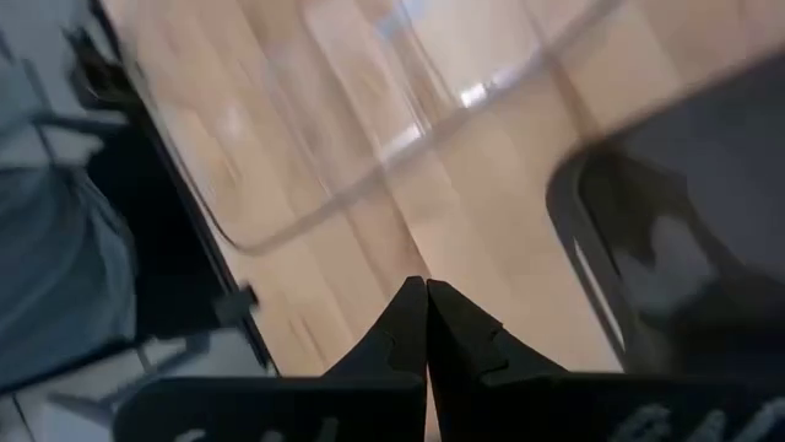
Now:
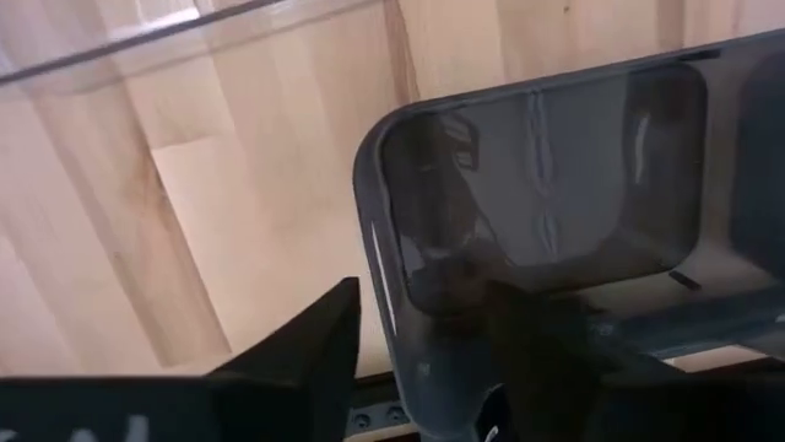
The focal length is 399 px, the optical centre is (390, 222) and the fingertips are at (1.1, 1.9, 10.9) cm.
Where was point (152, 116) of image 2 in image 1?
[408, 207]
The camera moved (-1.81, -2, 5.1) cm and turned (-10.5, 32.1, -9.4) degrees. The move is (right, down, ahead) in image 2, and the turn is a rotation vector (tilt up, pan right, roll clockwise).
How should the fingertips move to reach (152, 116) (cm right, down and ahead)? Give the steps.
Match in image 1: (408, 207)
Lens distortion: small, but the parallax is too slight for a reliable depth
Depth: about 19.3 cm
Right of the camera = (x - centre x) * depth / focal length = (152 - 390) * 19.3 / 399 = -11.5 cm
Down from the camera = (y - centre y) * depth / focal length = (116 - 222) * 19.3 / 399 = -5.1 cm
Offset = (right, down, depth) - fingertips = (-11.5, -5.1, 19.3) - (1.1, 1.9, 10.9) = (-12.6, -7.0, 8.4) cm
Between the fingers? no
